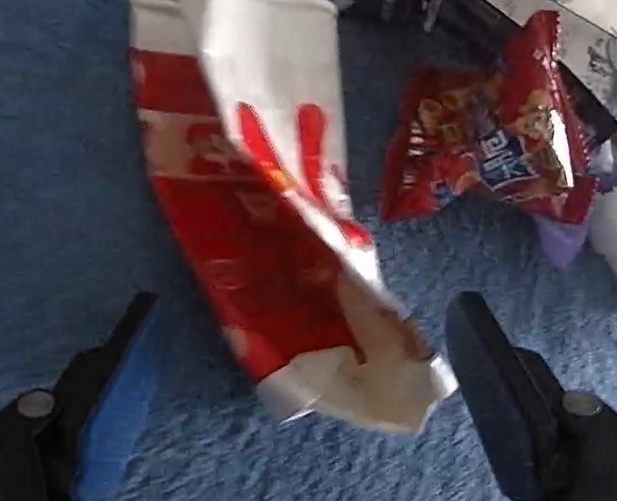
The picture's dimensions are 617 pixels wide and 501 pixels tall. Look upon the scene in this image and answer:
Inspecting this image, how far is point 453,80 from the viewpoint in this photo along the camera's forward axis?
20.6cm

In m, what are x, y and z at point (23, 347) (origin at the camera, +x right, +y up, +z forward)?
(-0.072, -0.028, 0.118)

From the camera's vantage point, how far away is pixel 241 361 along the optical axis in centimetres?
13.8

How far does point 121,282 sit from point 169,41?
3.01 inches

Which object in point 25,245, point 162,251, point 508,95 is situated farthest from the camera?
point 508,95

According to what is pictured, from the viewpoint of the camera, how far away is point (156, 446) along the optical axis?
0.433 feet

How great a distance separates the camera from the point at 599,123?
0.596 feet

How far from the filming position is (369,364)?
0.145 m

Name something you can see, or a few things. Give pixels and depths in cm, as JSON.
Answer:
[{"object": "red snack packet", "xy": [494, 135], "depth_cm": 17.7}]

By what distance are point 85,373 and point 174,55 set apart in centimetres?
10.5

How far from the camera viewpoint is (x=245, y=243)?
14.6 centimetres

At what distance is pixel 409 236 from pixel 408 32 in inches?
3.87

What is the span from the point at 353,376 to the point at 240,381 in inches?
1.31

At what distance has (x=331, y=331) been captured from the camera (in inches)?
5.68

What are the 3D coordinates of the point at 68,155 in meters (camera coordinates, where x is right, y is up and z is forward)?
(-0.068, 0.025, 0.134)

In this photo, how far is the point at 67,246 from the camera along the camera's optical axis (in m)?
0.130

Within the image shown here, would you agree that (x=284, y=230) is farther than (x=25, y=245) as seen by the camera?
Yes

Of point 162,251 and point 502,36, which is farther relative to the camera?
point 502,36
